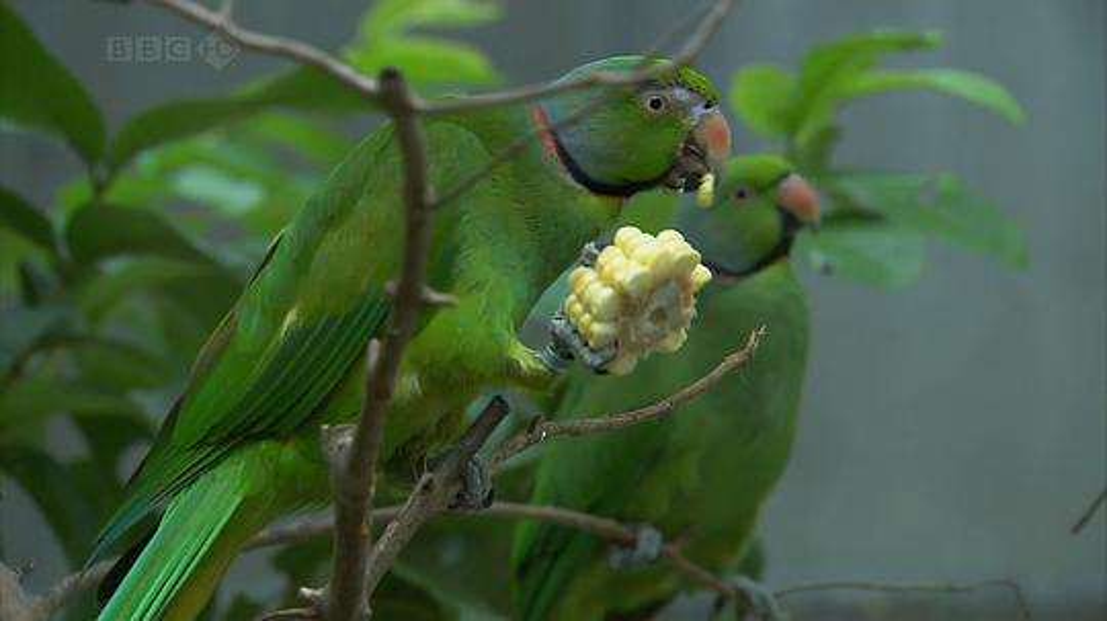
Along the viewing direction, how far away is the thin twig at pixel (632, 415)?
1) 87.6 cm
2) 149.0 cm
1
